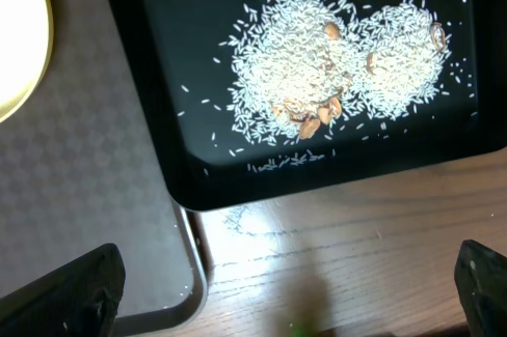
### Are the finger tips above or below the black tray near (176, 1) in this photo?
below

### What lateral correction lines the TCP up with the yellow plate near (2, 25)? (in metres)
left: 0.213 m

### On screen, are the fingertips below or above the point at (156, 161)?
below

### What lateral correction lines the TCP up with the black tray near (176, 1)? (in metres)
left: 0.083 m

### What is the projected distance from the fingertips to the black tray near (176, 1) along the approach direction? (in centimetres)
~20.7 cm

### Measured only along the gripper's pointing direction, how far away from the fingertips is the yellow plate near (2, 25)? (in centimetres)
~19.5 cm

